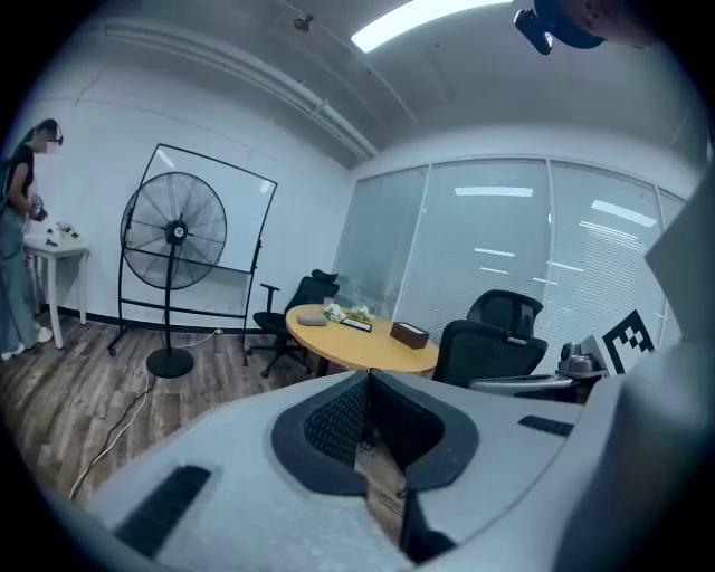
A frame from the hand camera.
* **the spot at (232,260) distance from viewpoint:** 1276 mm
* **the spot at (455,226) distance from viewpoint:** 1244 mm
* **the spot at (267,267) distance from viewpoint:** 1791 mm
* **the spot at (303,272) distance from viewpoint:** 2084 mm
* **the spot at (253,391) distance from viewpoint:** 1029 mm
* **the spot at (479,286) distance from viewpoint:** 1073 mm
